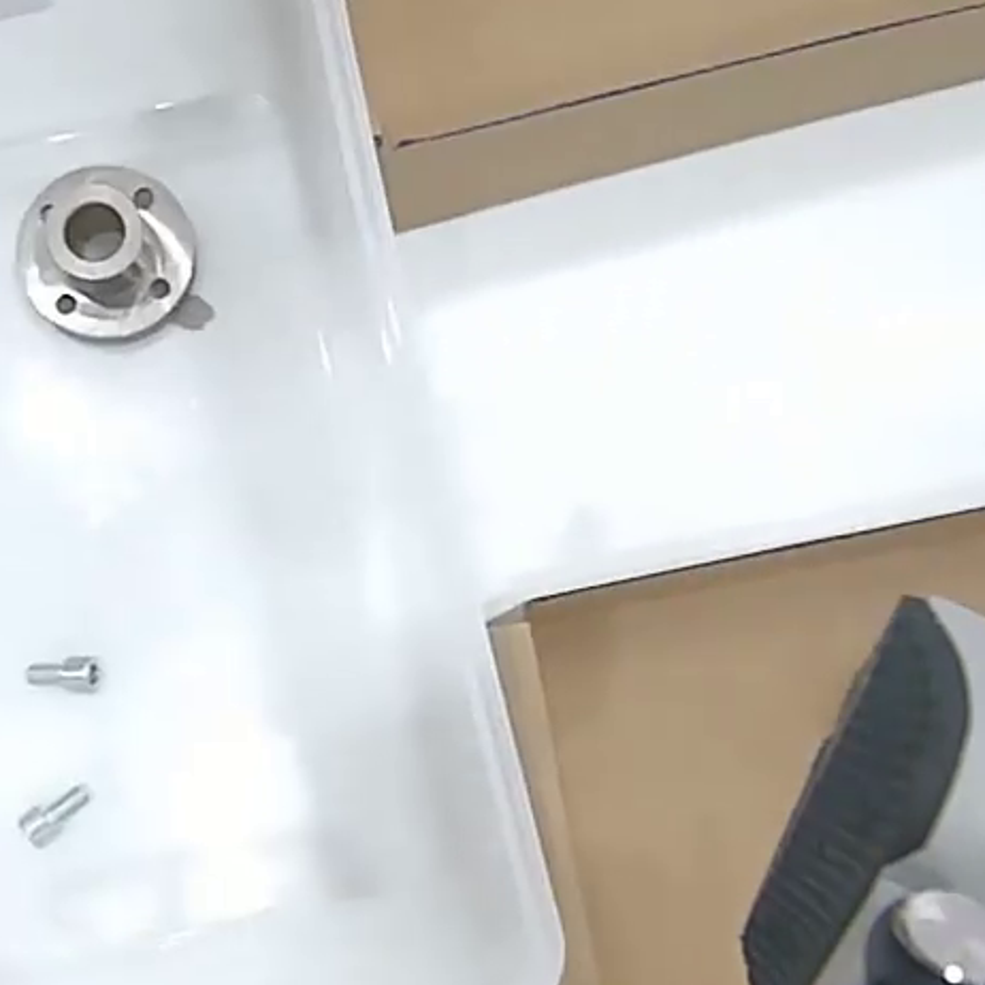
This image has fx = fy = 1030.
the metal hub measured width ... 5.6 centimetres
